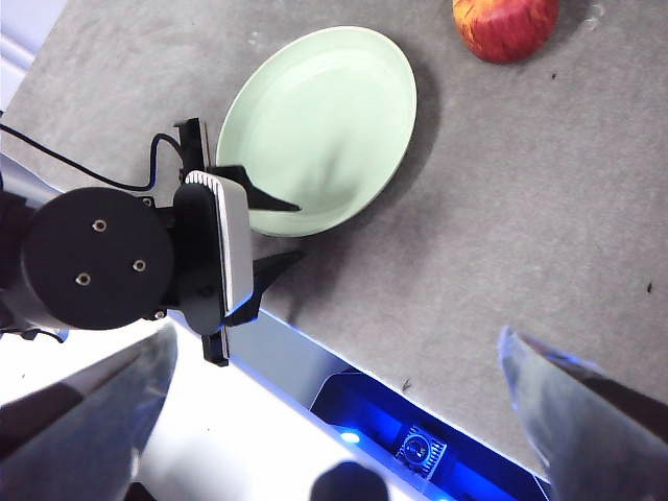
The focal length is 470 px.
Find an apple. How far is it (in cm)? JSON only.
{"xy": [503, 24], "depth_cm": 31.7}
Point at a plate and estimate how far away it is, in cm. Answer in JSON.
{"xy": [323, 115], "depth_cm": 43.7}
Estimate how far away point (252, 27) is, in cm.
52.2
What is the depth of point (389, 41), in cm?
39.5
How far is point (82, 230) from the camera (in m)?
0.204
